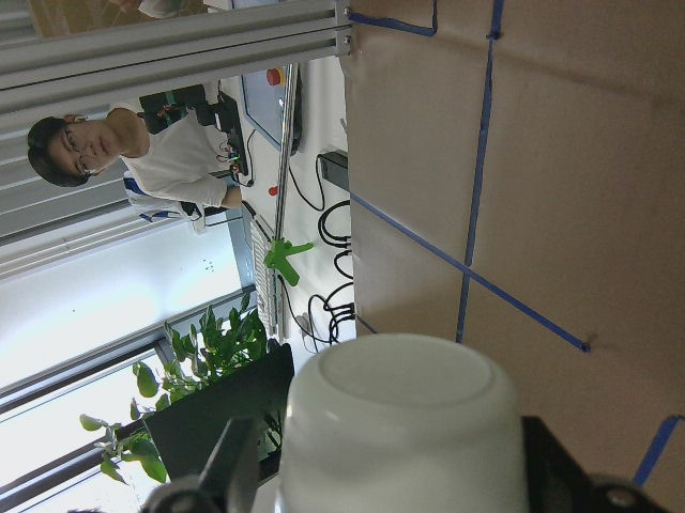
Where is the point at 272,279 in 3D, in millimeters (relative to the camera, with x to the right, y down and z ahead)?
(-198, 63, 1362)

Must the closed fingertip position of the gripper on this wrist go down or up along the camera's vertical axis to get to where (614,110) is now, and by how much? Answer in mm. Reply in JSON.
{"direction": "up", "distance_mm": 166}

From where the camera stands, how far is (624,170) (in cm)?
37.8

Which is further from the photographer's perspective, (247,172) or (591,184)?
(247,172)

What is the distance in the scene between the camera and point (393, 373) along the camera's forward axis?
143 millimetres

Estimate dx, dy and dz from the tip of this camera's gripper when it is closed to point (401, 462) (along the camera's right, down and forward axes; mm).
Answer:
(2, -8, -40)

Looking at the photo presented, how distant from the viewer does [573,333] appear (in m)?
0.478

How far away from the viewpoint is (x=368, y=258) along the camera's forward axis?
2.499 feet

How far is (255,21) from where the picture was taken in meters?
0.515

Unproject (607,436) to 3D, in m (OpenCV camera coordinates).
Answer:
(0.259, 0.178, 0.489)

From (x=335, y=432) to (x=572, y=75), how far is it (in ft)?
1.192

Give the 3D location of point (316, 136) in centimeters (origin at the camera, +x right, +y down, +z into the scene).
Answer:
(-5.2, -22.1, 91.3)

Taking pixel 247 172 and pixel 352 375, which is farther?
pixel 247 172

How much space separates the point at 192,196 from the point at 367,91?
3.631ft

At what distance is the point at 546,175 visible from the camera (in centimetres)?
43.7

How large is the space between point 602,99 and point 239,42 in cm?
34.9

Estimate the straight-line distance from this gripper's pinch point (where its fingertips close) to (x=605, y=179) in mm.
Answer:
325

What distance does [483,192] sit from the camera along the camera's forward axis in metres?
0.509

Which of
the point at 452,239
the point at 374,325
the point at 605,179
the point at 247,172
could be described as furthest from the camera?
the point at 247,172

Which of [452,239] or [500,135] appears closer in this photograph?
[500,135]

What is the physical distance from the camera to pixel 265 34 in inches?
20.68

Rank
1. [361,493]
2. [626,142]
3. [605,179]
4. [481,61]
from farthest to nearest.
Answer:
[481,61]
[605,179]
[626,142]
[361,493]

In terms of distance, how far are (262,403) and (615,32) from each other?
95.8 cm

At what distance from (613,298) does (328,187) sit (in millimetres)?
603

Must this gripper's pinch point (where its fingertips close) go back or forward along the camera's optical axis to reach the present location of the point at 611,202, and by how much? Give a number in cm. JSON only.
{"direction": "forward", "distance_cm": 23.5}

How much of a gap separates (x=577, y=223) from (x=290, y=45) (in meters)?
0.350

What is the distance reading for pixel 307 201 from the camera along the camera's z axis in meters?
1.030
